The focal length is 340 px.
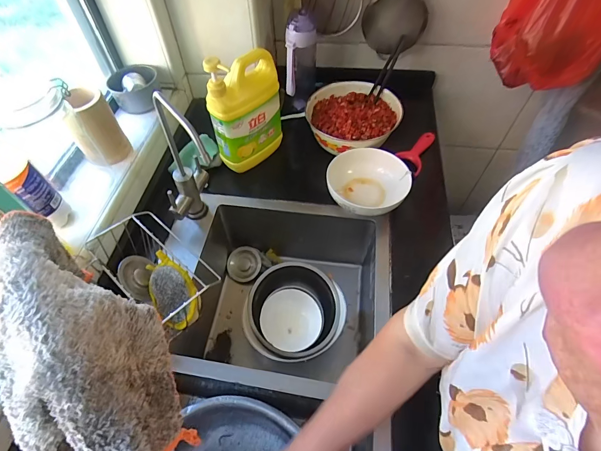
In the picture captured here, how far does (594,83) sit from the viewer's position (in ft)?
2.461

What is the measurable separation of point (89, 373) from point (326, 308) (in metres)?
0.520

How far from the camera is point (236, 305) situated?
75.2 cm

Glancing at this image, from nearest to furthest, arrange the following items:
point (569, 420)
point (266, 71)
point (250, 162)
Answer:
point (569, 420), point (266, 71), point (250, 162)

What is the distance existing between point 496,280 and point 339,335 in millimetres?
423

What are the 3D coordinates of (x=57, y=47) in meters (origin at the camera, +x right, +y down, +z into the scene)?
(-0.521, -0.381, 0.681)

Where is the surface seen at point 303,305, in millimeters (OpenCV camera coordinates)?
(3, 163, 689)

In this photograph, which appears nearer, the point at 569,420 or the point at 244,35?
the point at 569,420

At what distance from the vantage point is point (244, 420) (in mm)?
619

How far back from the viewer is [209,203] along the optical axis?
0.729 m

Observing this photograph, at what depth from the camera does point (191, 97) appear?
796 mm

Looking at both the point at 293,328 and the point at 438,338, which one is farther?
the point at 293,328

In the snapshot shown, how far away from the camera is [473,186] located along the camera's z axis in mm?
1143

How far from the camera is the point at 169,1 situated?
0.677m

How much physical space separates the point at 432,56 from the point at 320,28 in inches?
11.19

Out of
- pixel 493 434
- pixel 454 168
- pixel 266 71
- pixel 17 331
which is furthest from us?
pixel 454 168

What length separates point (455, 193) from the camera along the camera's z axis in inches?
45.77

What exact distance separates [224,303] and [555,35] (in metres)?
0.792

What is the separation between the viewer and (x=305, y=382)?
19.68 inches

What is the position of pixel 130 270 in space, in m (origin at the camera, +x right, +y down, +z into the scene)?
(-0.280, 0.074, 0.532)

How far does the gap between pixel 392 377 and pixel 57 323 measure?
0.345m

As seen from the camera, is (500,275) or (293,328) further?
(293,328)

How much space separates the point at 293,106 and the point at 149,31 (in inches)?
14.22
